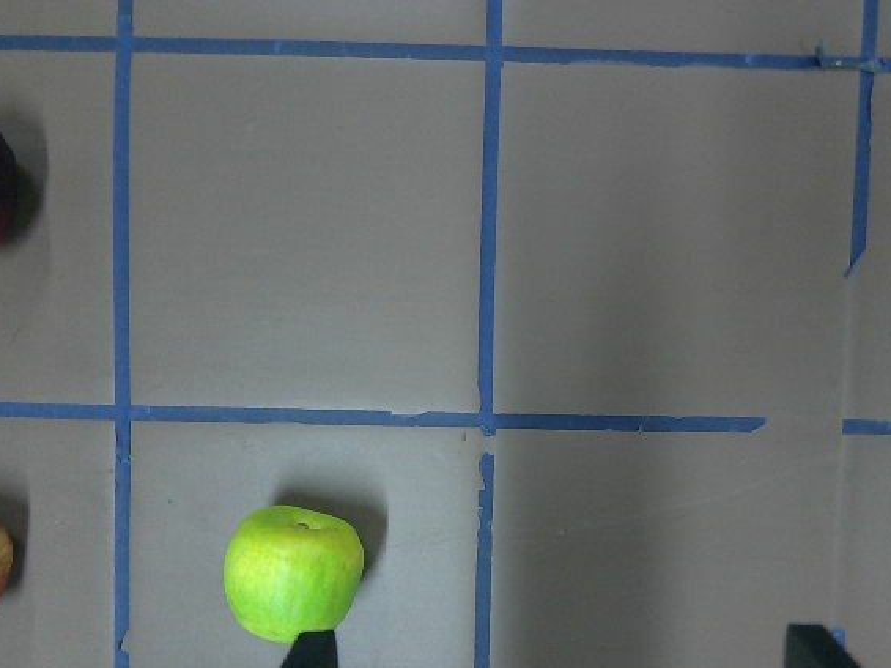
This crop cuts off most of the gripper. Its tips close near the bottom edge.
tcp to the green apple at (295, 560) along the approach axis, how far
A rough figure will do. 250 millimeters ahead.
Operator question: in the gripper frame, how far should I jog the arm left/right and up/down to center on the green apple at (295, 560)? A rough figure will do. Move 132 millimeters left and 74 millimeters down.
